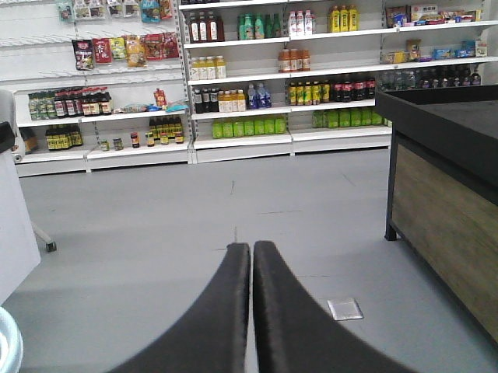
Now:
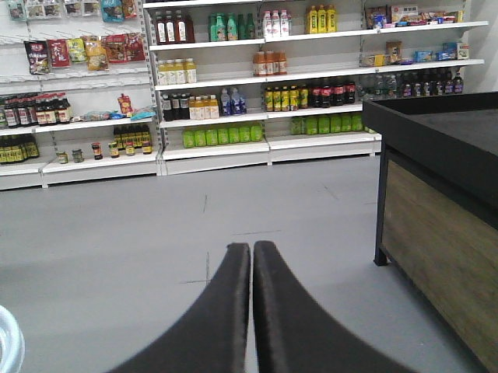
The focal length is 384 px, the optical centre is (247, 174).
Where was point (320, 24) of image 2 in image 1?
[343, 23]
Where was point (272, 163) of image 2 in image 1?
[295, 154]
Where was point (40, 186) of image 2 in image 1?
[85, 171]
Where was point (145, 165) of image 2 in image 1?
[178, 154]
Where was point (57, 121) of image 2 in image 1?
[101, 112]
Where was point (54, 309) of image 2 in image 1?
[106, 268]
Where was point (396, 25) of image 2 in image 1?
[415, 24]
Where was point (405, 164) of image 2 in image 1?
[410, 146]
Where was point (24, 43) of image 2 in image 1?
[72, 41]
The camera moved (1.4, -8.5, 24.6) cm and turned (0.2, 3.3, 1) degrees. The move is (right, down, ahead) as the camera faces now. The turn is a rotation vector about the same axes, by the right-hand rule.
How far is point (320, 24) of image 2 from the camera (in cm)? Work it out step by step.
Same point in image 1: (343, 23)
Lens distortion: small
Corrected for the turn = (343, 23) rotated by (-0.2, -3.3, -1) degrees = (317, 25)
Disparity in x = 317 - 320 = -3 px, too small to triangulate
Depth ≈ 310.7 cm
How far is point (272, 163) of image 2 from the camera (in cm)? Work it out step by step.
Same point in image 1: (295, 154)
Lens distortion: small
Corrected for the turn = (295, 154) rotated by (-0.2, -3.3, -1) degrees = (272, 155)
Disparity in y = 155 - 163 = -8 px, too small to triangulate
Depth ≈ 329.3 cm
